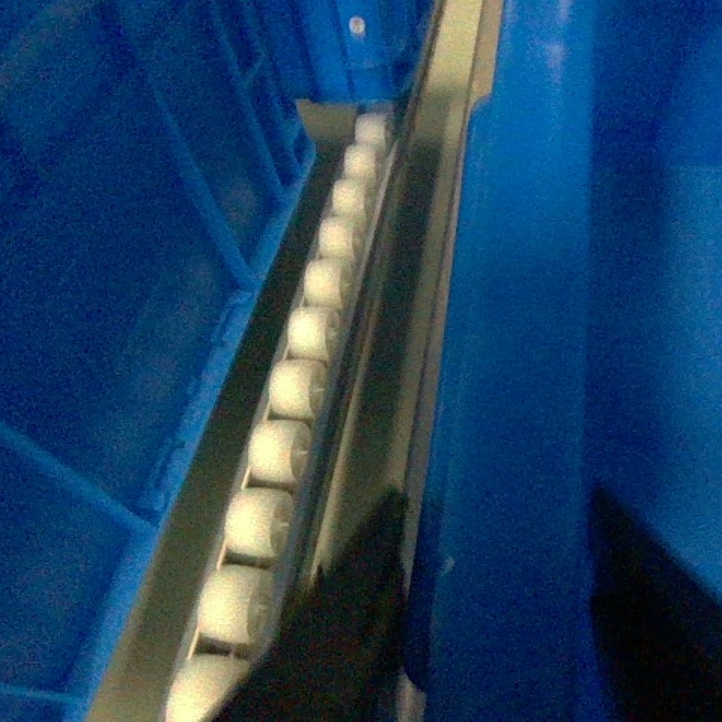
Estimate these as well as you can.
Horizontally, the roller track is offset from the gripper to the left.
Counting only the direction the gripper points, the roller track is ahead of the jaw tips by 7.5 inches.
